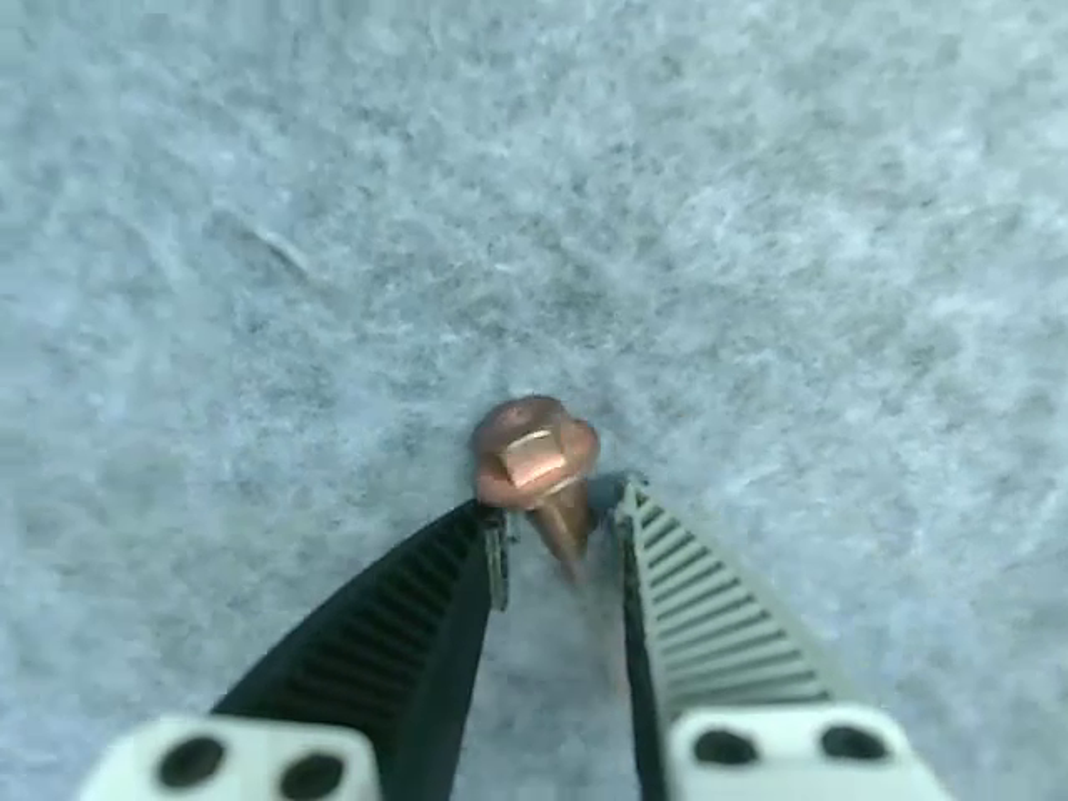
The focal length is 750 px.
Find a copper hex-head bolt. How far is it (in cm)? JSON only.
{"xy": [536, 454], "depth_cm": 11.2}
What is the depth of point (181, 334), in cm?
11.8
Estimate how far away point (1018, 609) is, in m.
0.131
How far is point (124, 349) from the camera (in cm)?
11.9
